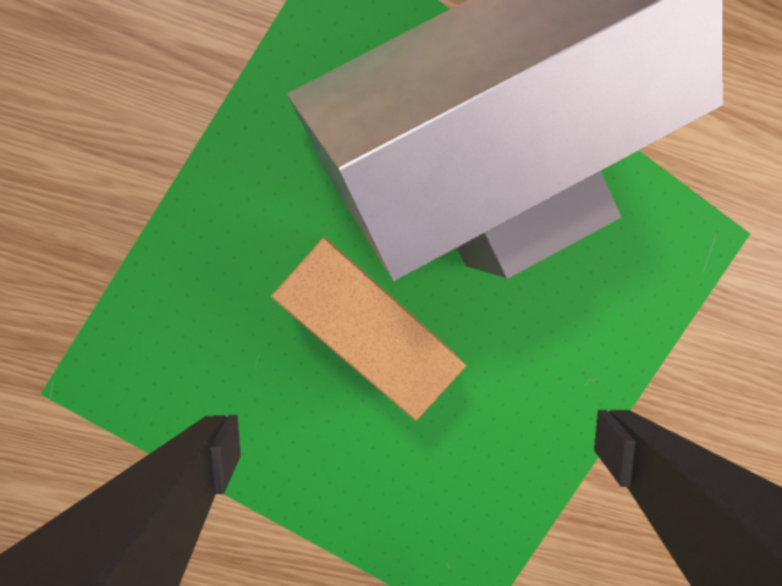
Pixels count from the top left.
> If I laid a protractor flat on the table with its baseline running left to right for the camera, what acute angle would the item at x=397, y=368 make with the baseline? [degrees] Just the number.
42
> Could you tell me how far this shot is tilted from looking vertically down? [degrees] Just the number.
9
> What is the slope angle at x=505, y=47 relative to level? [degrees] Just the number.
62
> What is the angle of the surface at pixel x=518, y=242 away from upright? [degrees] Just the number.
90
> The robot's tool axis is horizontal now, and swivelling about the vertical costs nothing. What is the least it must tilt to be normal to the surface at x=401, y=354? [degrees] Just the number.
90
